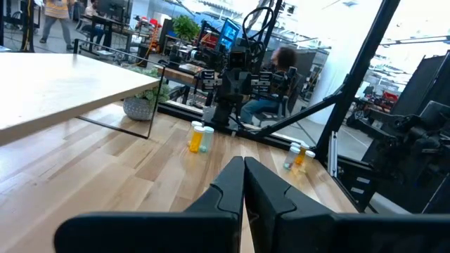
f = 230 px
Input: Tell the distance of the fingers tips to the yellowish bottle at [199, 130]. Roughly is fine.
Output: 43 centimeters
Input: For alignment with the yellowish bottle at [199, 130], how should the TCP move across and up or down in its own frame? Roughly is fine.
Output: left by 8 centimeters, then down by 13 centimeters
